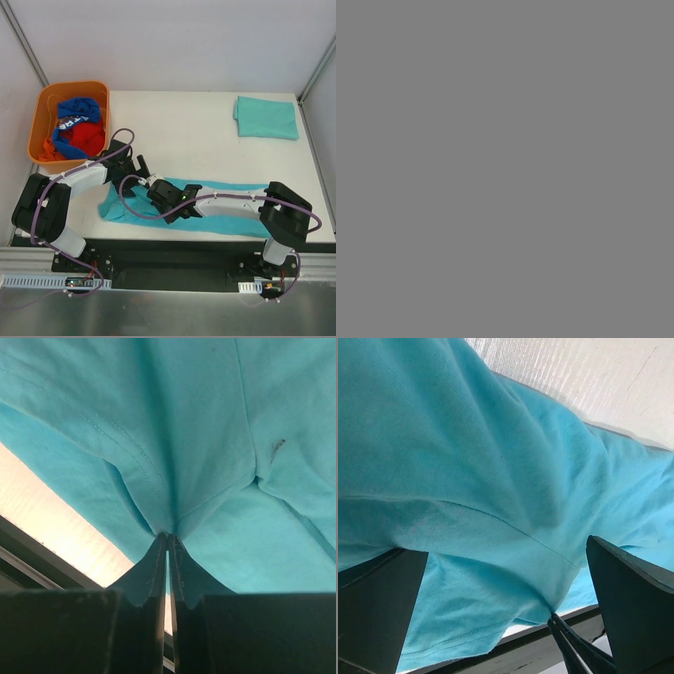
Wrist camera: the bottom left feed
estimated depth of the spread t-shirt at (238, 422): 146 mm
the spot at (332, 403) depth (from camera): 143 mm
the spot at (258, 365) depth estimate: 137 mm
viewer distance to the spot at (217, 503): 158 mm
